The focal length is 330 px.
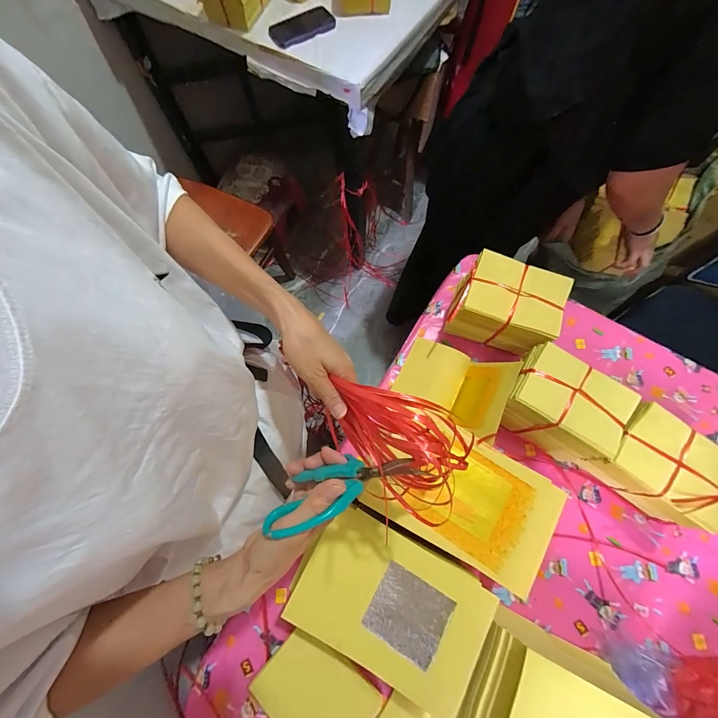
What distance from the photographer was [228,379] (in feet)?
0.967

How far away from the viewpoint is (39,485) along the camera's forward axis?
16.0 cm

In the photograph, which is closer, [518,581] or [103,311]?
[103,311]

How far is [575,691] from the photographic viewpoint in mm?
371

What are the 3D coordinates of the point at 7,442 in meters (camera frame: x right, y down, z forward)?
(-0.153, 0.036, 0.144)

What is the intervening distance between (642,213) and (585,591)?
671 mm

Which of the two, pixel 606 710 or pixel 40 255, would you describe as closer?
pixel 40 255

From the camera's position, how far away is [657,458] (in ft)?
1.623

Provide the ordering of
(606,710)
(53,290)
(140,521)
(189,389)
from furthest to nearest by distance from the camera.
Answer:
(606,710) → (189,389) → (140,521) → (53,290)

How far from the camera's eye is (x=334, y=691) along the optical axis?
0.469m

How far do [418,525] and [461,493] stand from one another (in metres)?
0.077

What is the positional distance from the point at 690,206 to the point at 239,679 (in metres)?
1.467

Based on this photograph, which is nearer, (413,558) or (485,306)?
(413,558)

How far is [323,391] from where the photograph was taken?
34.2cm

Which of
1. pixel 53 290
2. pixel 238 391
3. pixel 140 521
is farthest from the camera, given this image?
pixel 238 391

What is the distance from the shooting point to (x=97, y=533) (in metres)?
0.188

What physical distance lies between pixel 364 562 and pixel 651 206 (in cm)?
76.0

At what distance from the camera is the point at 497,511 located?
18.56 inches

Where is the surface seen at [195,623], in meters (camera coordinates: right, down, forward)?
(-0.133, 0.215, 0.270)

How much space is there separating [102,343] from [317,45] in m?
0.981

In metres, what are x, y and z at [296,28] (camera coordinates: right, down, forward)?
(-0.161, -0.848, 0.851)

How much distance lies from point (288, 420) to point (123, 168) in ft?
1.103

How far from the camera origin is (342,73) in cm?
77.9
